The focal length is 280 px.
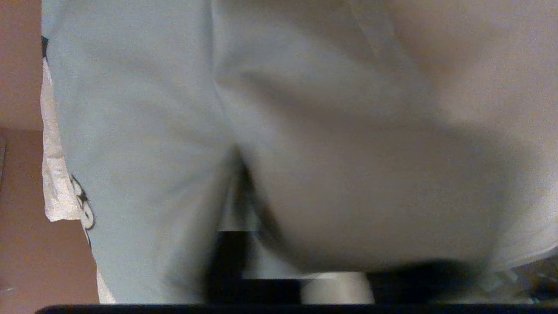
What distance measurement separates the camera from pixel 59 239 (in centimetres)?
216.9

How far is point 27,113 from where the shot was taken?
2.36m

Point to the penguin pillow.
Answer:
[144,130]

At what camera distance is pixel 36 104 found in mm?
2323

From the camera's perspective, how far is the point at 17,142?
2.43m

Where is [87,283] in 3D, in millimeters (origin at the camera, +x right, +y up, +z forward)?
(-1433, -944, 2085)

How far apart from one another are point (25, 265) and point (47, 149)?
121.6cm

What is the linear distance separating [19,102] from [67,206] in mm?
1475

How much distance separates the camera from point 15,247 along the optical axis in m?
2.00

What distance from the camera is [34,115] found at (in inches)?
93.63

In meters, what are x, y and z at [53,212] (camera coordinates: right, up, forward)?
(-1.164, -0.283, 1.442)

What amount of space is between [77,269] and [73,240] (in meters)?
0.24

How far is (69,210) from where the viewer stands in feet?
4.80

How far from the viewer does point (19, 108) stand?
2299 mm
